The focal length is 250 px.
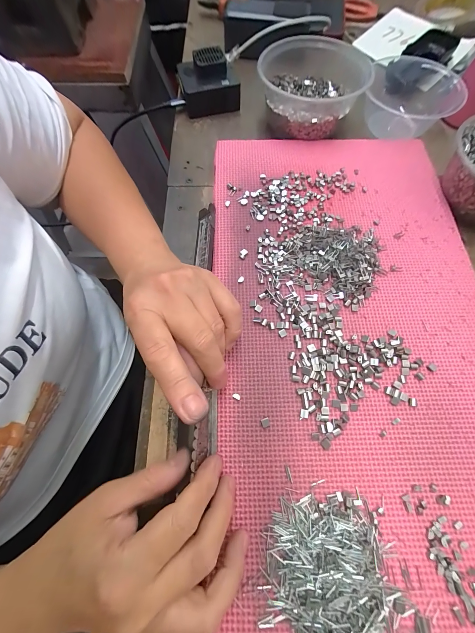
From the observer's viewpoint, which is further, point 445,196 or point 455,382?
point 445,196

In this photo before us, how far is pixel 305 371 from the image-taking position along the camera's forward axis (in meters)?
0.223

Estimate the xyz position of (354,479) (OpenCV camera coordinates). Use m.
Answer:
(0.091, 0.126, 0.197)

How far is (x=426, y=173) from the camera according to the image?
31.0 centimetres

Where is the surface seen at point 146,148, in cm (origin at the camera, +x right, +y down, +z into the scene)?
(-21.2, -39.4, 59.6)

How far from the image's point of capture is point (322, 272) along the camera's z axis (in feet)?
0.835

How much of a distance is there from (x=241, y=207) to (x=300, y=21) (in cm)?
31.4

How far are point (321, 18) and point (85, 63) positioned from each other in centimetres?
43.1

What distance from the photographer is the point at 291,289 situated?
25.5 centimetres

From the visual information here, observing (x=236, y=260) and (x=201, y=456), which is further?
(x=236, y=260)

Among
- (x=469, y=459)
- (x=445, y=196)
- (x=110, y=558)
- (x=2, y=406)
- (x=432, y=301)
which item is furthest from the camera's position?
(x=445, y=196)

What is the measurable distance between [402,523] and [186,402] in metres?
0.189

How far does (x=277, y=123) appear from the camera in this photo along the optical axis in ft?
1.086

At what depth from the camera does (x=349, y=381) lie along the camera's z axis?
0.220 m

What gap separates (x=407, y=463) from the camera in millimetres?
201

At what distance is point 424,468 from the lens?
200mm

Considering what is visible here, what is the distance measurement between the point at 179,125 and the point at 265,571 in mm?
497

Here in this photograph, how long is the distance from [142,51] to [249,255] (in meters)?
0.770

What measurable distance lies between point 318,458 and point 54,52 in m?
0.783

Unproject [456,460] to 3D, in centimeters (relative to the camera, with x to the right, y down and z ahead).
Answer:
(17.4, 11.4, 20.2)

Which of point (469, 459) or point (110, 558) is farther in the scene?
point (469, 459)

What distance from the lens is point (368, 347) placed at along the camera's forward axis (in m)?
0.232

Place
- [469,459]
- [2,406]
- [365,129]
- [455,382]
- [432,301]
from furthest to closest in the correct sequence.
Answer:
[365,129], [432,301], [455,382], [469,459], [2,406]
